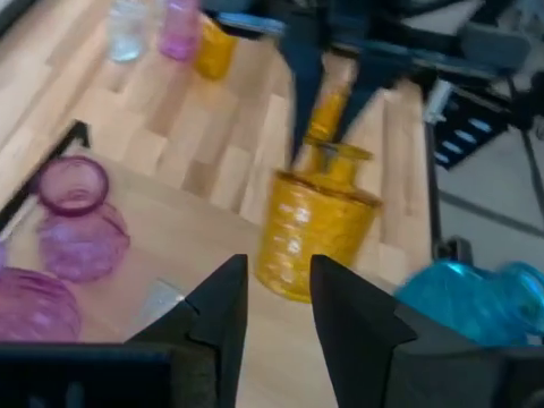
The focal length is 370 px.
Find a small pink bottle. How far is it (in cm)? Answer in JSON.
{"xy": [181, 24], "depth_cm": 57.1}
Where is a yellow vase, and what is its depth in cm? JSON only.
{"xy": [322, 211], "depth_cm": 21.5}
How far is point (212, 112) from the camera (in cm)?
58.7
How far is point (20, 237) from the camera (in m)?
0.261
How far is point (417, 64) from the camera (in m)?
0.206
